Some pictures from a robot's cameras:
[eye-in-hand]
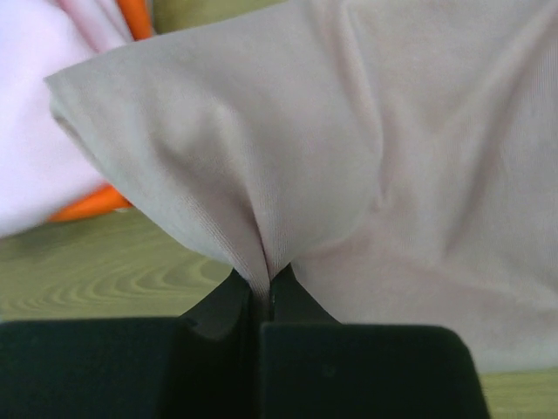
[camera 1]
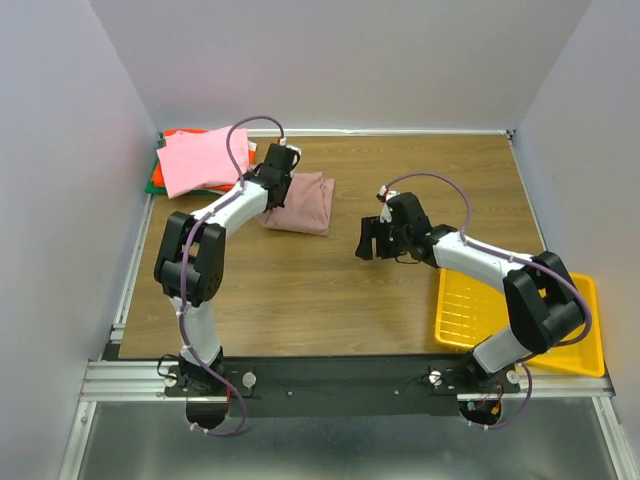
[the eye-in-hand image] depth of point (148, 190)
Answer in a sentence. The distance from the camera to point (148, 190) is 10.5 cm.
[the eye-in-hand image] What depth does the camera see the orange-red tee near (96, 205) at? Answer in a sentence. The distance from the camera to the orange-red tee near (96, 205) is 20.2 cm.
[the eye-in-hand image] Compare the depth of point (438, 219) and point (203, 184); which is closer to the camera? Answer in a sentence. Checking point (438, 219) against point (203, 184), the one with less depth is point (203, 184).
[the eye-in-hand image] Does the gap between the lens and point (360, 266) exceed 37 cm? Nope.
